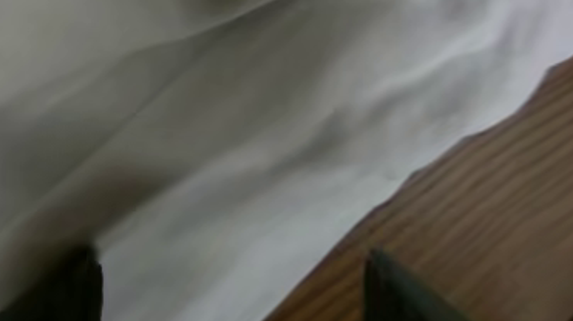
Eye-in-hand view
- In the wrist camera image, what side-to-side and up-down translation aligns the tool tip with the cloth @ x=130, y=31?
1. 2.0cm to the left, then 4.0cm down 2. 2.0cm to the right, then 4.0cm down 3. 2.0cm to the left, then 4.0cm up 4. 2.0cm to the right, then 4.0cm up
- 3
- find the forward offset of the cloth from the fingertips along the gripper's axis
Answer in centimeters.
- 2.4cm
